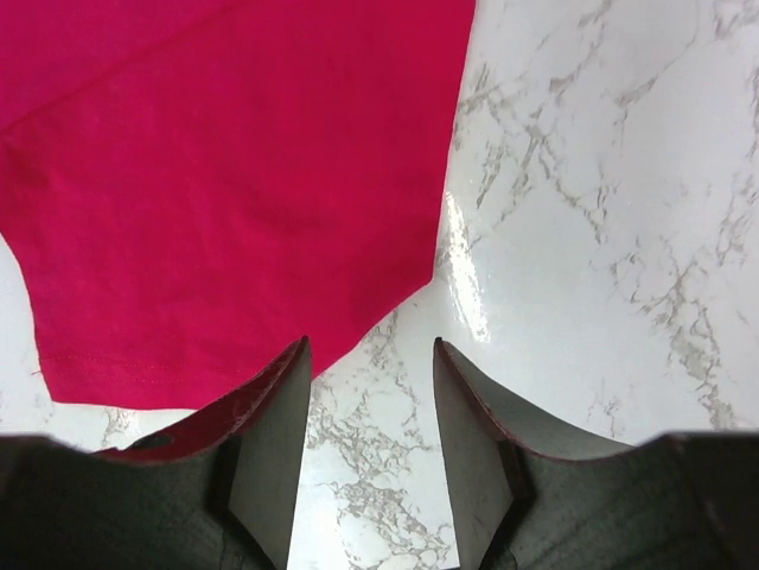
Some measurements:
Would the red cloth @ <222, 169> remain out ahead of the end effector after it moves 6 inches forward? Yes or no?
No.

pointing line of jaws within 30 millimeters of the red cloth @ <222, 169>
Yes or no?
No.

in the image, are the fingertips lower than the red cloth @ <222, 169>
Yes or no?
Yes.

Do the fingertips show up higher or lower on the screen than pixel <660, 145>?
Lower.

